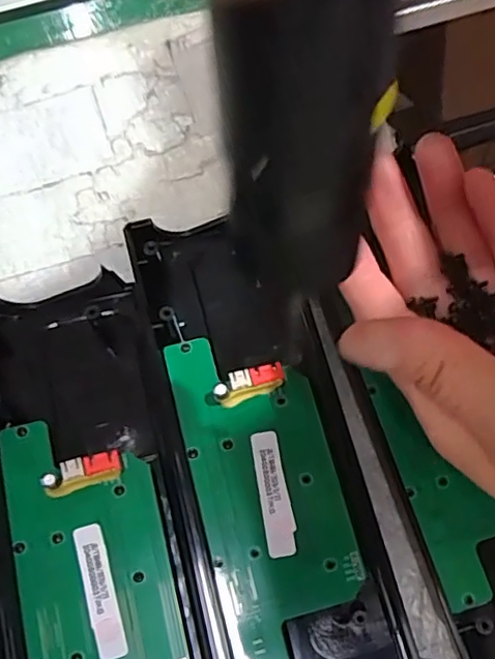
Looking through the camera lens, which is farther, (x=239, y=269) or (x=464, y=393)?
(x=239, y=269)

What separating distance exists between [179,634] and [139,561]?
0.102 feet

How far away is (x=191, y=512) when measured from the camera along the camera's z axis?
0.745 feet

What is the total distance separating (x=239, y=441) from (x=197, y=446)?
0.66 inches

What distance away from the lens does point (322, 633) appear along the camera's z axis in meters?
0.206

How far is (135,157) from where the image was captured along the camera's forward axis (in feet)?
1.016

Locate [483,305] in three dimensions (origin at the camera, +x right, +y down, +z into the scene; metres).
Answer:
(0.074, -0.007, 0.186)

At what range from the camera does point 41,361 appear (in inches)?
10.32

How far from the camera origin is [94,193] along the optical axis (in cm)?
30.2

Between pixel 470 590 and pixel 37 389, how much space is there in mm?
190

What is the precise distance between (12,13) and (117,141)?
10.7 centimetres

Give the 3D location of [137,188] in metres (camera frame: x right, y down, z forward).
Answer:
(-0.049, -0.062, 0.301)

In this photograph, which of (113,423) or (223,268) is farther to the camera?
(223,268)

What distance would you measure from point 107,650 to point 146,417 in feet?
0.300

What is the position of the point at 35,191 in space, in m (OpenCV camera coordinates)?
(-0.095, -0.060, 0.304)

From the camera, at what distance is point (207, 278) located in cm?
27.6

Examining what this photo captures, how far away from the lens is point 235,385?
0.239 m

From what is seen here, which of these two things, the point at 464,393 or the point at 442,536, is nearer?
the point at 464,393

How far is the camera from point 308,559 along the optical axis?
21.1 cm

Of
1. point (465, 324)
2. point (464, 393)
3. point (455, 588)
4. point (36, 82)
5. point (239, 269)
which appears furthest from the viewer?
point (36, 82)

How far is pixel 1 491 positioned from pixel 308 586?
0.402ft

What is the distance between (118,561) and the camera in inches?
8.52

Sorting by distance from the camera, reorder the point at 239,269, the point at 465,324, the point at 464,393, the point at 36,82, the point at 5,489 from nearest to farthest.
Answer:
the point at 464,393, the point at 465,324, the point at 5,489, the point at 239,269, the point at 36,82
